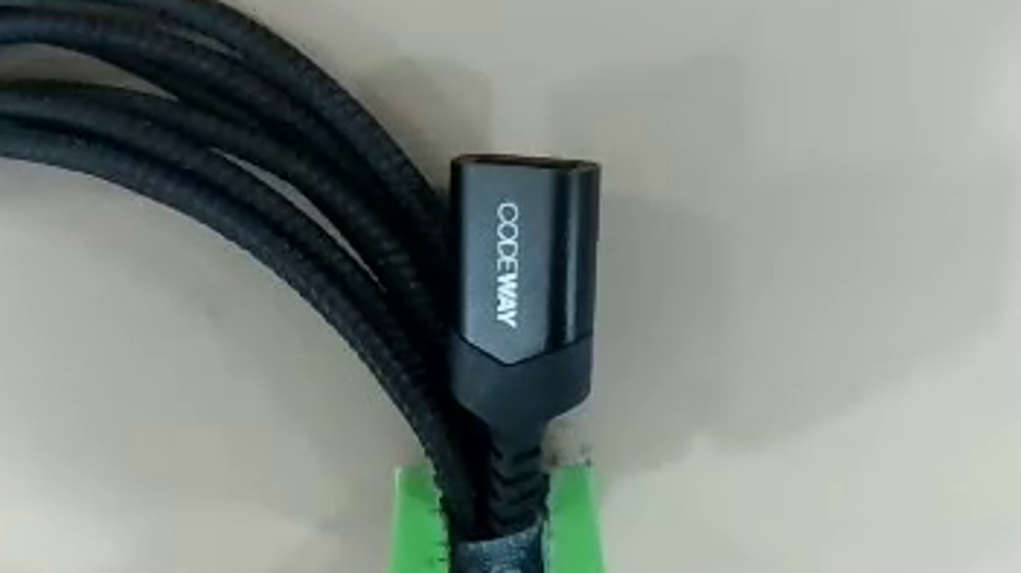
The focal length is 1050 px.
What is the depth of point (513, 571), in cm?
14.9
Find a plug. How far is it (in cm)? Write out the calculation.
Pixel: (525, 210)
Edge pixels: (452, 344), (592, 346)
Size in the image = sqrt((592 - 452)**2 + (346 - 344)**2) = 140 px
Real size ~ 1.7 cm
Depth = focal length * real size / size in the image = 1050 * 1.7 / 140 = 12.8 cm
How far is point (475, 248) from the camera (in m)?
0.124
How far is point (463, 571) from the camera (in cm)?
14.9
